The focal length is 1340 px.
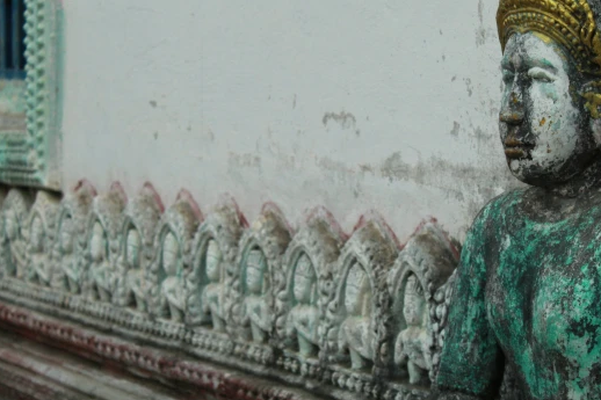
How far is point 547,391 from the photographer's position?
7.69ft

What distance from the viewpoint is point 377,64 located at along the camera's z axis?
10.4 ft

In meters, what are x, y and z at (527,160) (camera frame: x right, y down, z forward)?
(0.39, -0.07, 2.31)

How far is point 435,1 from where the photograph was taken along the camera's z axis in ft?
9.73

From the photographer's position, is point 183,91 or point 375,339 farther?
point 183,91

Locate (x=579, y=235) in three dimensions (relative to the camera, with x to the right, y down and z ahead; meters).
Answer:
(0.48, 0.06, 2.28)

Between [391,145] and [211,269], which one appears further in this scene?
[211,269]

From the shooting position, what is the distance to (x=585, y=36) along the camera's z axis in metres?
2.22

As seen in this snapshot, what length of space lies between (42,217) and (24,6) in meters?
0.78

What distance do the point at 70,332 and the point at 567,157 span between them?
2.41 metres

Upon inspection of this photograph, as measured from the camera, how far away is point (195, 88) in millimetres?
3855

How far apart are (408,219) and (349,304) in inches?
10.0

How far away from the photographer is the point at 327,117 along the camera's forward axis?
11.0 ft

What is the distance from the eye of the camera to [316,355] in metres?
3.36

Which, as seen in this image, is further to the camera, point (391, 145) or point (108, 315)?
point (108, 315)

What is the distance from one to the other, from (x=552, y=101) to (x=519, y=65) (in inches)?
3.7

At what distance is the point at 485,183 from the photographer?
285 cm

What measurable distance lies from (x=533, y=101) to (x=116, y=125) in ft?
7.19

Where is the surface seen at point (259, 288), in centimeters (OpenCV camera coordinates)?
(-11, 23, 356)

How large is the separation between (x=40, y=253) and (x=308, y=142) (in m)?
1.54

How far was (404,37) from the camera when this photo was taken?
121 inches
